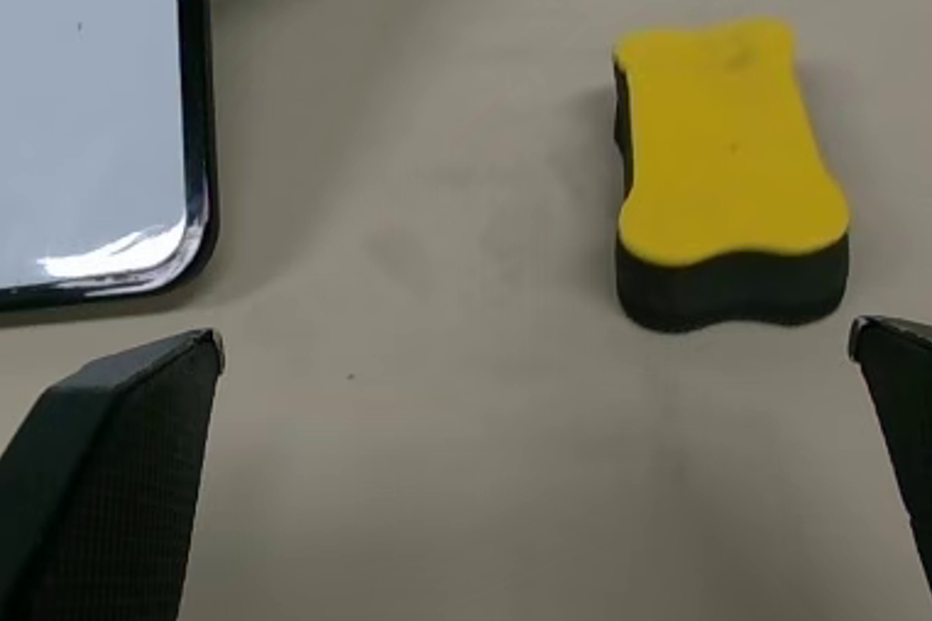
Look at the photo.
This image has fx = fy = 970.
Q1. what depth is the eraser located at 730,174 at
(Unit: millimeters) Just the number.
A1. 157

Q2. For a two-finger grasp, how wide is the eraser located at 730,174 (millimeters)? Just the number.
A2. 33

